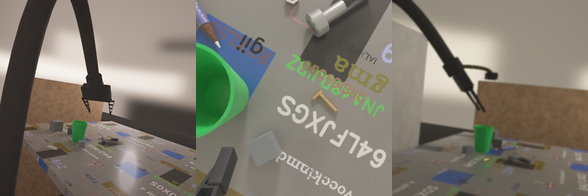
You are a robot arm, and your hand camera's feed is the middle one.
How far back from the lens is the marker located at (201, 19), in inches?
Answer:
Estimated at 10.4 inches.
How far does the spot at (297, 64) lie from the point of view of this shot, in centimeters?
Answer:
Depth: 27.2 centimeters.
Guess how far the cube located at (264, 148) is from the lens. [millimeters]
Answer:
Somewhere near 243 millimeters.
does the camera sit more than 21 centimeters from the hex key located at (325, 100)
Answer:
yes
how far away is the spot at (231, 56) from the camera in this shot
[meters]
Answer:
Approximately 0.275 meters.
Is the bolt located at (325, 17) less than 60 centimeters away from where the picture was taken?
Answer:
yes
